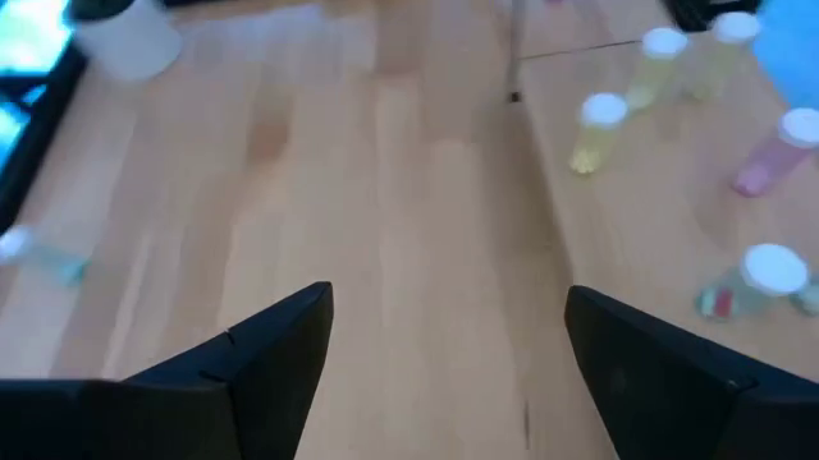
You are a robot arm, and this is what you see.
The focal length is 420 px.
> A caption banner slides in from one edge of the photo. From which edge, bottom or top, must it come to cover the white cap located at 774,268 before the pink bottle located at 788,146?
bottom
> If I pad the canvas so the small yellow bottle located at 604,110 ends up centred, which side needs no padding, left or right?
left
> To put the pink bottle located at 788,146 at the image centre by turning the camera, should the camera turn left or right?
right
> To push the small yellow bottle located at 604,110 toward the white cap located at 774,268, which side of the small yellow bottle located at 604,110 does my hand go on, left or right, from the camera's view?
left
